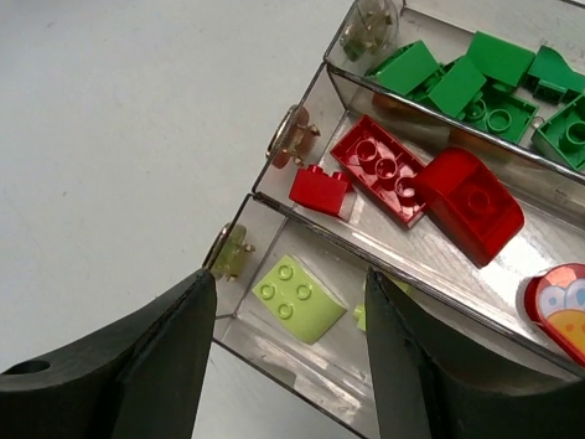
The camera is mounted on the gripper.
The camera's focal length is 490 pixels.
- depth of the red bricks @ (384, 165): 29.0 cm
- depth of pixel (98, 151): 37.2 cm
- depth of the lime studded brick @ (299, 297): 28.8 cm
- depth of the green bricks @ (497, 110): 27.9 cm
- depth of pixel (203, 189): 34.1 cm
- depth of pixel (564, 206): 26.0 cm
